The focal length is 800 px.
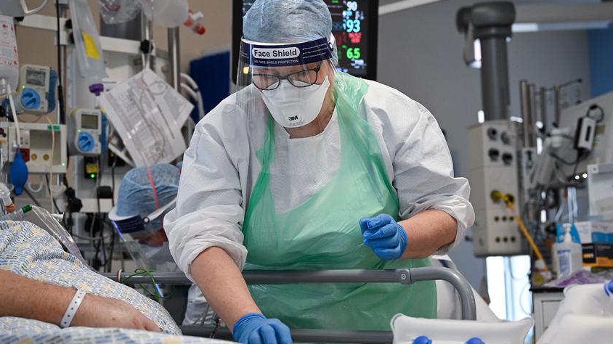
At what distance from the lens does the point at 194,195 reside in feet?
6.68

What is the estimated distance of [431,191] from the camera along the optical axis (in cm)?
207

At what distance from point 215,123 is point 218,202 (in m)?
0.21

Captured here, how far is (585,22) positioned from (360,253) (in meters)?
5.78

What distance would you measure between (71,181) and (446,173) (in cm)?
363

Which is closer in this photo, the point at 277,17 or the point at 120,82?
the point at 277,17

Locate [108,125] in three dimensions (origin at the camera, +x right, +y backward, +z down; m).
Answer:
(-0.98, -3.95, -0.23)

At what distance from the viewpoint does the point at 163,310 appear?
6.65 feet

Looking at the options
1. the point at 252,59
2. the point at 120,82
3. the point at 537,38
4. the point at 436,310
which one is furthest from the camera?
the point at 537,38

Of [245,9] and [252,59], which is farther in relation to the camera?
[245,9]

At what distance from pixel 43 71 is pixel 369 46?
1.50m

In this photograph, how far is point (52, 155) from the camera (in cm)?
368

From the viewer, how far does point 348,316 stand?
83.8 inches

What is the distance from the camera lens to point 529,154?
579 centimetres

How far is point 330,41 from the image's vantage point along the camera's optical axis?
206cm

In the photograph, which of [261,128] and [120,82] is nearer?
[261,128]

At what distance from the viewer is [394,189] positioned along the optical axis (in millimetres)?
2143

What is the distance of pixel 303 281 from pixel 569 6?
19.0 ft

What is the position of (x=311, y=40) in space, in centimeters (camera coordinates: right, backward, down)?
(1, -197, -32)

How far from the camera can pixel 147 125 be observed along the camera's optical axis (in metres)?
4.07

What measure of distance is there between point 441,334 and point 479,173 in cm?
459

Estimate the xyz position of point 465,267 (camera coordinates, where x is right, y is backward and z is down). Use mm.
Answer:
(1678, -8436, 1006)

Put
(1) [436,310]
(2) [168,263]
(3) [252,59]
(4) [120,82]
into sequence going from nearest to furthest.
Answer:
(3) [252,59] < (1) [436,310] < (2) [168,263] < (4) [120,82]
